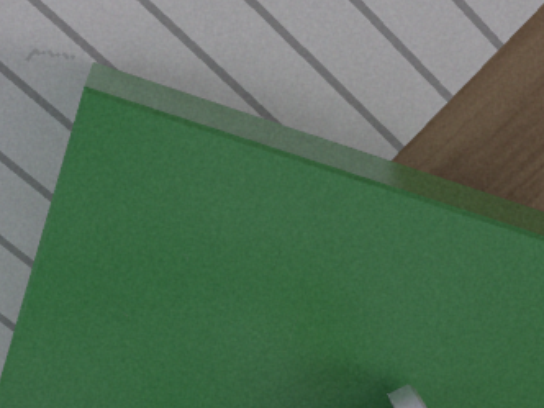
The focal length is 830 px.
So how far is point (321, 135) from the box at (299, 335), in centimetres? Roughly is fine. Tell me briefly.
The box at (299, 335) lies at a distance from point (321, 135) of about 4cm.
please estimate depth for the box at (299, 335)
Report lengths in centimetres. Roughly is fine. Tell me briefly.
From the lens, the box at (299, 335) is about 14cm away.
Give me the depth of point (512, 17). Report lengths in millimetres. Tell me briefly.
Relative to the camera, point (512, 17) sits at a depth of 165mm.
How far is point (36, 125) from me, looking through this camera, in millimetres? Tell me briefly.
Point (36, 125) is at a depth of 155mm.
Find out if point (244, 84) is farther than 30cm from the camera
No.
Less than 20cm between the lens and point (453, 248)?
Yes.
